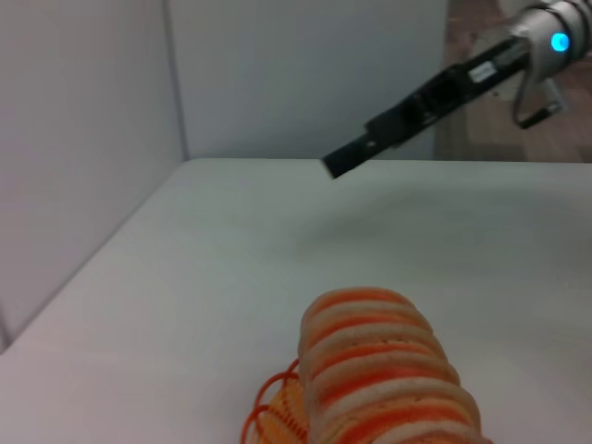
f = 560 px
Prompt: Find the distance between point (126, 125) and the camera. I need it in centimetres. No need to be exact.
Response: About 65cm from the camera.

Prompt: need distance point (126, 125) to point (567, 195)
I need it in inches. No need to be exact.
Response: That's roughly 20in.

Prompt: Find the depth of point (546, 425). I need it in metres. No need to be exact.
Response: I'd estimate 0.37m.

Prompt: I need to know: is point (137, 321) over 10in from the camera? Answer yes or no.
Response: Yes.

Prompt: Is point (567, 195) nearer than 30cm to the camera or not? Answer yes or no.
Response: No.

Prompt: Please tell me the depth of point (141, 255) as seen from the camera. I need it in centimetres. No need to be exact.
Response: Depth: 59cm.

